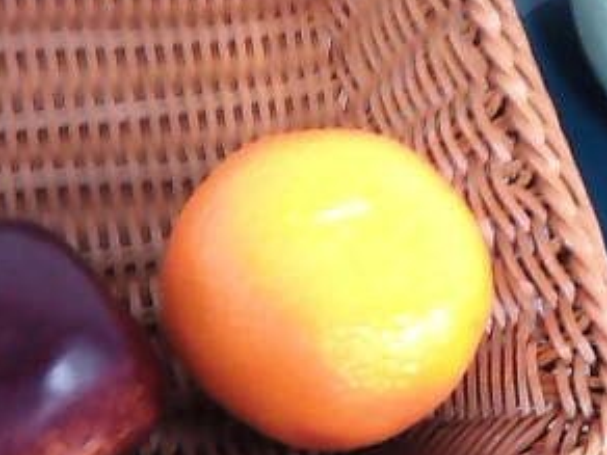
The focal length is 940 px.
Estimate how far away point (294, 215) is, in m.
0.206
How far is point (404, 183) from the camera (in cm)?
21.5
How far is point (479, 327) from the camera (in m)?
0.217
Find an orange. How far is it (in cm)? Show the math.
Position in the image: (325, 269)
Opposite edges: (212, 172), (441, 401)
Apparent size = √((441 − 212)² + (401 − 172)²) = 324 px
True size ≈ 7.4 cm
Depth = focal length × true size / apparent size = 940 × 7.4 / 324 = 21.5 cm
